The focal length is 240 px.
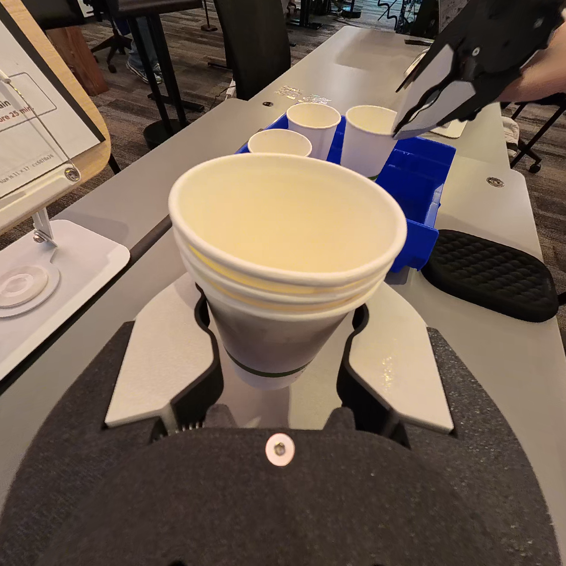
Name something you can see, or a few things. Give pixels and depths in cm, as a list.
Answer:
- grey table [507,371]: 28.8 cm
- printed sheet [36,123]: 21.2 cm
- blue bin [413,183]: 43.5 cm

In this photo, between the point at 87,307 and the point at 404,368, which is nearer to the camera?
the point at 404,368

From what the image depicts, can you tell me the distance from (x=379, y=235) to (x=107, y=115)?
9.221 feet

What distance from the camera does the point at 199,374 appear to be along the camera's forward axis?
0.225 feet

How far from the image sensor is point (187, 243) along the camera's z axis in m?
0.075

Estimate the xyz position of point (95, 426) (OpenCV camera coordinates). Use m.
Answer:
(-0.044, 0.034, 0.056)

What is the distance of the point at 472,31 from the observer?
0.235 m

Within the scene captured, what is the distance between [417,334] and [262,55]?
131.9cm

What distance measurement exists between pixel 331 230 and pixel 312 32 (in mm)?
5356

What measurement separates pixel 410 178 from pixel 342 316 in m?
0.447

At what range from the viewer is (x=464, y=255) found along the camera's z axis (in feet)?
1.194

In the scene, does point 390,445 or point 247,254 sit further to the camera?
point 247,254

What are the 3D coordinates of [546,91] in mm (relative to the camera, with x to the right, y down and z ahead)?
(280, -204, 253)

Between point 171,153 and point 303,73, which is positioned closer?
point 171,153

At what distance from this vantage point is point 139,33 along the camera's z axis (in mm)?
1342

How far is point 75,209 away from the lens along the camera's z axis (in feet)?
1.301

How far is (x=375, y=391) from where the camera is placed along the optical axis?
0.214 ft

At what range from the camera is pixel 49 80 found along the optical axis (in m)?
0.218
